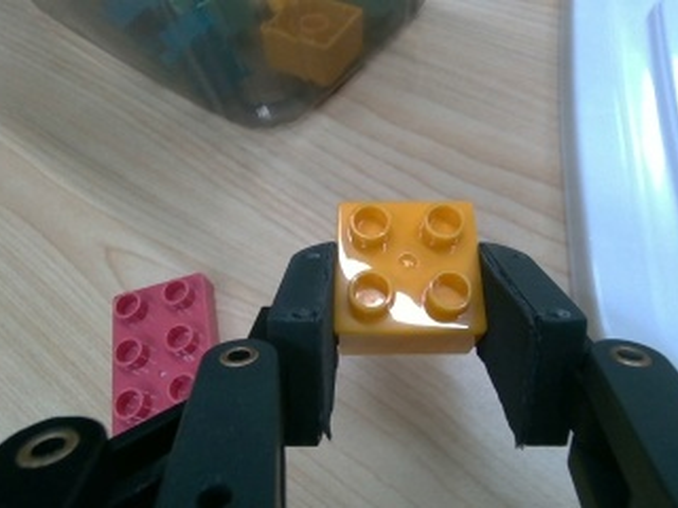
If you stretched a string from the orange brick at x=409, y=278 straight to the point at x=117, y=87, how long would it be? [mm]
201 millimeters
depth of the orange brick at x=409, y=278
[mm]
96 millimeters
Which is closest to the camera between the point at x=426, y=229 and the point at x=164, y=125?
the point at x=426, y=229
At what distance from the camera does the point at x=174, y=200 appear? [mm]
190 millimeters
